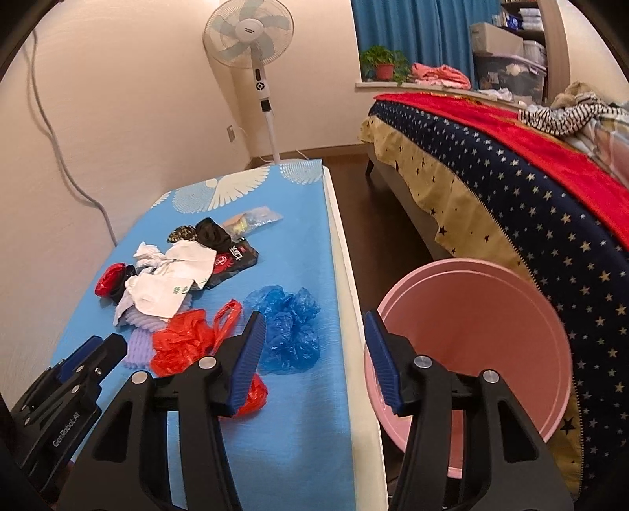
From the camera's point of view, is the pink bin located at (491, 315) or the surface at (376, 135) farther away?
The surface at (376, 135)

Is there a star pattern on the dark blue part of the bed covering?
Yes, there is.

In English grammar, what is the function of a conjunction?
A conjunction joins words, phrases or clauses together.

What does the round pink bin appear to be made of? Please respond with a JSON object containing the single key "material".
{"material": "plastic"}

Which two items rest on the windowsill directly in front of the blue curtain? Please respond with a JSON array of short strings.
["potted plant", "folded pinkish-red cloth"]

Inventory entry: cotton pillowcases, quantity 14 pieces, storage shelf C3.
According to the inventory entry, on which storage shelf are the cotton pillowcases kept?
Shelf C3

